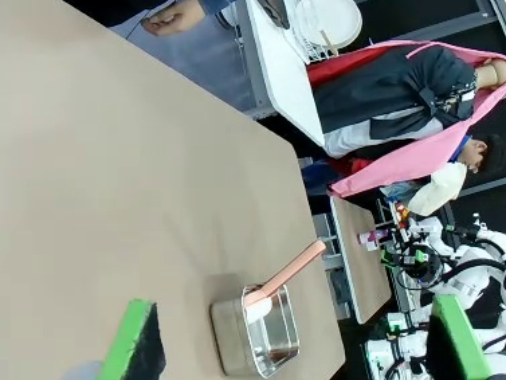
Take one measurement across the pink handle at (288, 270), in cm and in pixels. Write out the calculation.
Actual size ≈ 13.6 cm
Opposite edges: (245, 305), (324, 243)
Size in the image = √((324 - 245)² + (305 - 243)²) = 100 px
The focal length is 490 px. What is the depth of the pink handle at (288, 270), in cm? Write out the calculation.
Depth = focal length × actual size / size in the image = 490 × 13.6 / 100 = 66.6 cm
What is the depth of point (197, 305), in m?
0.60
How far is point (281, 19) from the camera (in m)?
1.55
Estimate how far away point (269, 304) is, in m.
0.70
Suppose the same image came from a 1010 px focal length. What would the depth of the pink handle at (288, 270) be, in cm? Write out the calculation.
Depth = focal length × actual size / size in the image = 1010 × 13.6 / 100 = 137.4 cm
